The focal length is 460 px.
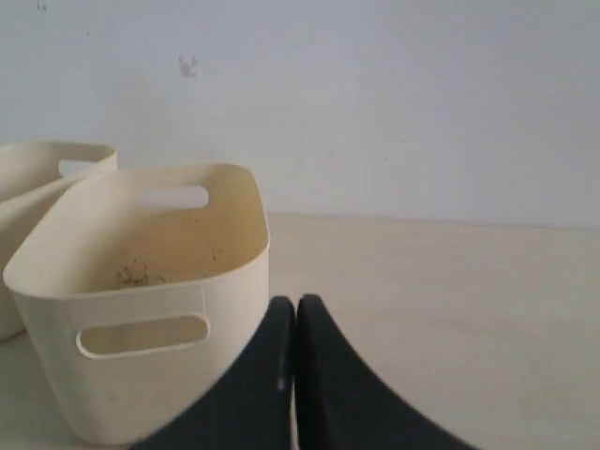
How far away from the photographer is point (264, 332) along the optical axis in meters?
0.10

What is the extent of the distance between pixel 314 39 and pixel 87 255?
38.2 centimetres

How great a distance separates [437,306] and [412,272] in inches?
2.79

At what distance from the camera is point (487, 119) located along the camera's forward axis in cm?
60.4

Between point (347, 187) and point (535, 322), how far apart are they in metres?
0.31

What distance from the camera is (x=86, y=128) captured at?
0.72m

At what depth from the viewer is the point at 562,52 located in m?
0.56

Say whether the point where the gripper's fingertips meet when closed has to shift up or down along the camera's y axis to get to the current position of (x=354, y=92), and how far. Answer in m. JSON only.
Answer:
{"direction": "up", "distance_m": 0.184}

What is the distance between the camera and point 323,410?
0.225 feet

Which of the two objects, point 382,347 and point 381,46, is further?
point 381,46

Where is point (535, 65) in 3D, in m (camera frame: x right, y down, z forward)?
(0.289, -0.171, 0.569)

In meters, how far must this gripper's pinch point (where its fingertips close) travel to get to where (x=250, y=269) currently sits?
0.20

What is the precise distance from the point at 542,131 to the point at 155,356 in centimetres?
53.4

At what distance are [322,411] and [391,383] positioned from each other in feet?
1.16

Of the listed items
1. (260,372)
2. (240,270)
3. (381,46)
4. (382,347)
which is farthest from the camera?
(381,46)

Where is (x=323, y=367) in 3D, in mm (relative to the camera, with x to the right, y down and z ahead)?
(4, 29, 82)

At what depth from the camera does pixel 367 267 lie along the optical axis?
56.8 centimetres

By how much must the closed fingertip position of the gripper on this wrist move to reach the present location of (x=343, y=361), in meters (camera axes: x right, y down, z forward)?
(0.009, -0.004, -0.036)

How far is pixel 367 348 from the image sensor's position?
17.09 inches

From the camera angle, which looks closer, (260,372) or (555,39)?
(260,372)

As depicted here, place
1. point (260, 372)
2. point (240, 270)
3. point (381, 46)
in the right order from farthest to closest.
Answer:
point (381, 46)
point (240, 270)
point (260, 372)

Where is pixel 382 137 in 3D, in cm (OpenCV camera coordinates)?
(11.5, -9.4, 63.9)

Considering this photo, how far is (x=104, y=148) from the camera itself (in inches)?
23.92

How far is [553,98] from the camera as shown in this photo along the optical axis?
57.9 centimetres

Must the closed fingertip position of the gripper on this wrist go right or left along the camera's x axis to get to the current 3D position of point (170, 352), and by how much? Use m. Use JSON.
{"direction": "left", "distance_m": 0.087}

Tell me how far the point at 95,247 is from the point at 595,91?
1.957 ft

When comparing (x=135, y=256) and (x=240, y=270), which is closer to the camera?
(x=240, y=270)
